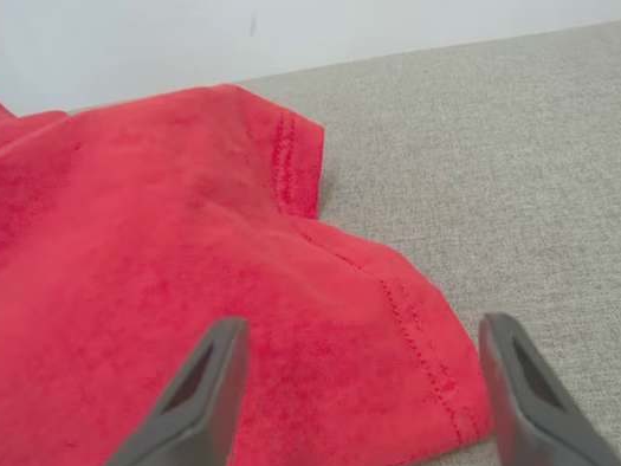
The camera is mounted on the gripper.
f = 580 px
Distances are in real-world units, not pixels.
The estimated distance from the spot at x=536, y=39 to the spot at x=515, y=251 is 9.4 in.
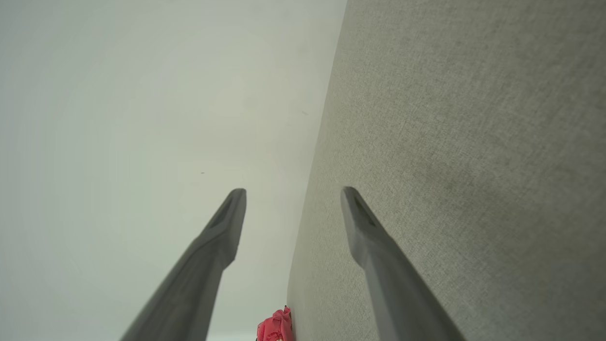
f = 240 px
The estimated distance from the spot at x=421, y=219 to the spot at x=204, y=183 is 24.1 in.
